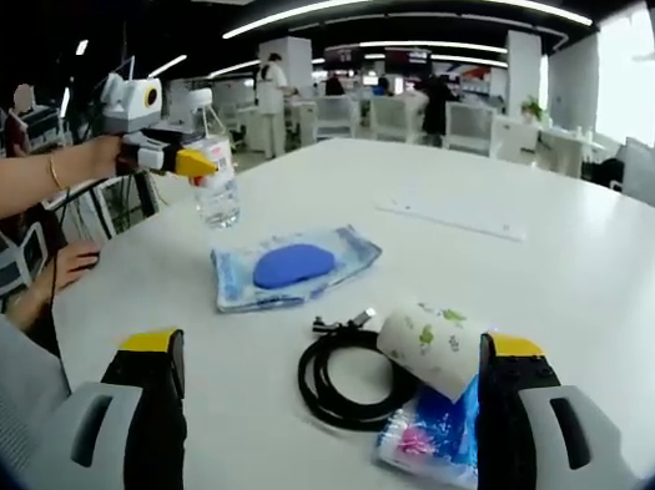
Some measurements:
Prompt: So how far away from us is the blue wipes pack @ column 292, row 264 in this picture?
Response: 0.344 metres

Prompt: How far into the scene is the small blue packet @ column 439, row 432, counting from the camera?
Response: 0.136 metres

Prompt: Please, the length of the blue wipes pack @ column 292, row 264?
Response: 0.203 metres

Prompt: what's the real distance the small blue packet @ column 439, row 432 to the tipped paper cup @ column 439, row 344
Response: 0.076 metres

